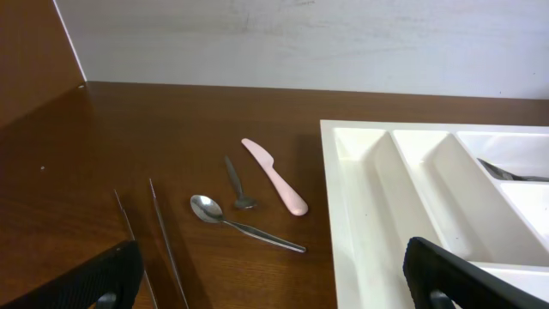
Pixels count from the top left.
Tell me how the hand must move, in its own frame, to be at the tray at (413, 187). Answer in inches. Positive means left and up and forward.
(-5.7, -3.4, 7.0)

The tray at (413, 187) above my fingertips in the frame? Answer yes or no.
yes

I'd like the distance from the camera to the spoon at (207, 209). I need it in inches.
12.9

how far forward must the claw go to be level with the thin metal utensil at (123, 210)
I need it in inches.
7.7

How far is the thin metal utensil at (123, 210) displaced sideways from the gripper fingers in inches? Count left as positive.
7.1

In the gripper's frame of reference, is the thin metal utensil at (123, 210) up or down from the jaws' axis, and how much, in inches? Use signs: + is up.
-5.2

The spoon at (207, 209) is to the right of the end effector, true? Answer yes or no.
no

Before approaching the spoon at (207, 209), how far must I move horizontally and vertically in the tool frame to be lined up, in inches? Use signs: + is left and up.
(3.2, -5.1)

